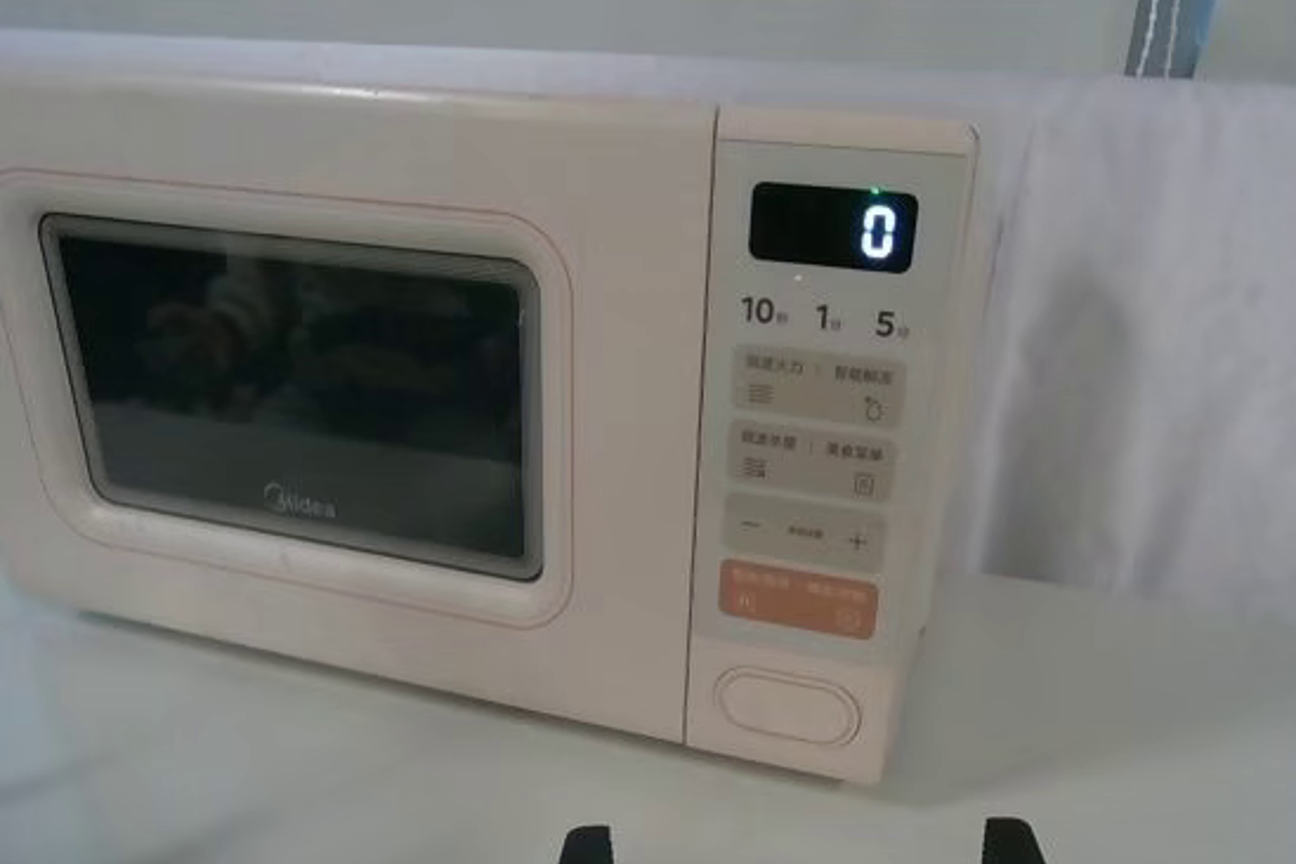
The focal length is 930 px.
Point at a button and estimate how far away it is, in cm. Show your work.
Location: (789, 707)
Endpoints: (715, 691), (858, 720)
Apparent span = √((858 - 715)² + (720 - 691)²) = 146 px
True span ≈ 5.7 cm
Depth = focal length · true span / apparent span = 930 · 5.7 / 146 = 36.3 cm
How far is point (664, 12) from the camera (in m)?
0.75
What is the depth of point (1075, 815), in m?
0.38
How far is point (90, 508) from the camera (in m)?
0.42
